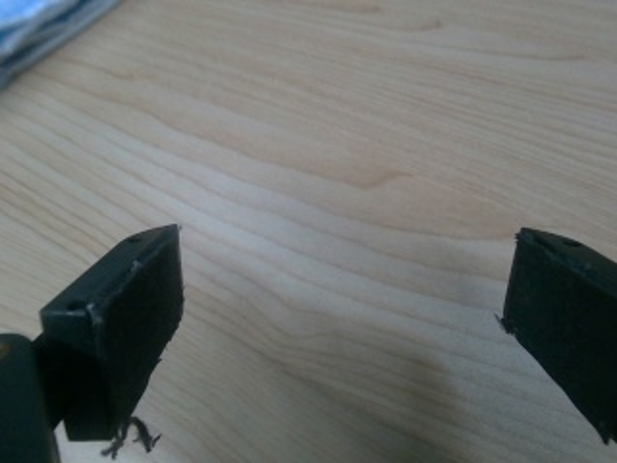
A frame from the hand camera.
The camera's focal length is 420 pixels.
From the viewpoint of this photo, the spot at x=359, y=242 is 148 mm away.
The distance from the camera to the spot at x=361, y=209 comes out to 154 mm.
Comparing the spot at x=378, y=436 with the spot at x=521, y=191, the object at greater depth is the spot at x=521, y=191.
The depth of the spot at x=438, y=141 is 169 mm.
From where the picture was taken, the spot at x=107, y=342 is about 65 mm away.
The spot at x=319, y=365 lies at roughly 127 mm from the camera.
